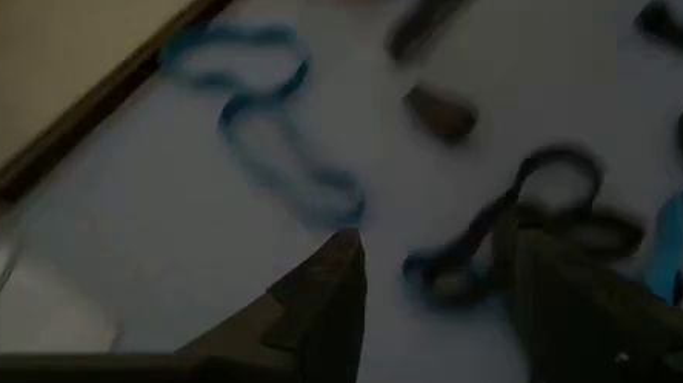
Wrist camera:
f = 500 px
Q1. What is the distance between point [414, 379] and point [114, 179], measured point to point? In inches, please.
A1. 10.9 inches

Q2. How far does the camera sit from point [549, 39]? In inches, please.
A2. 15.7 inches

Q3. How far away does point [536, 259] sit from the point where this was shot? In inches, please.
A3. 3.5 inches

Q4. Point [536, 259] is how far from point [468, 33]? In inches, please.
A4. 14.7 inches

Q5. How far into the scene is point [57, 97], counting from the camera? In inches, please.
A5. 73.0 inches

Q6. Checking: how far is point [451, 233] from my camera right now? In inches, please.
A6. 12.7 inches

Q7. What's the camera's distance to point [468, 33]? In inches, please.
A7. 16.6 inches

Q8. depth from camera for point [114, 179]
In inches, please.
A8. 16.1 inches

